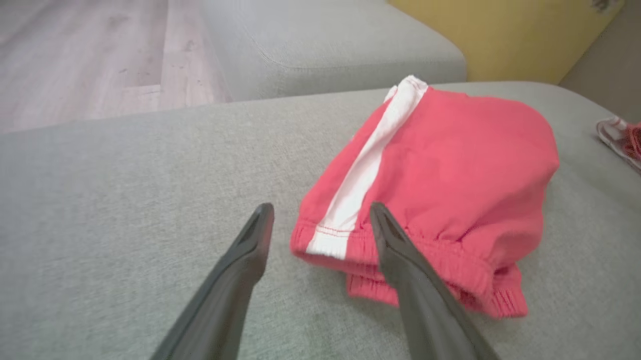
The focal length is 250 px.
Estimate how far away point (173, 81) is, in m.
0.96
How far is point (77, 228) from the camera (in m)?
0.15
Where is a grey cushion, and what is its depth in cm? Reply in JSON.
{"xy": [125, 200], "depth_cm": 17.2}
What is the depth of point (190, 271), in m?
0.14
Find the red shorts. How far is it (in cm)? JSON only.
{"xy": [450, 149], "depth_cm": 22.2}
